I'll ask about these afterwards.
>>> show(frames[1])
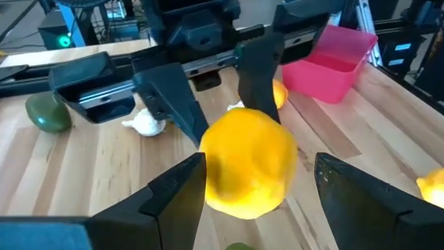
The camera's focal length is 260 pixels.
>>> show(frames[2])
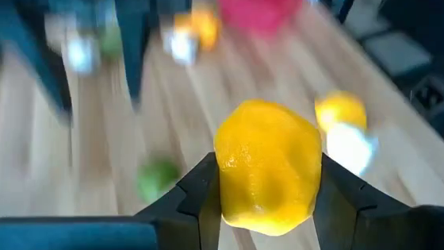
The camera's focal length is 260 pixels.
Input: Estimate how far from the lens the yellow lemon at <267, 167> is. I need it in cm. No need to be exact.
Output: Approx. 9 cm.
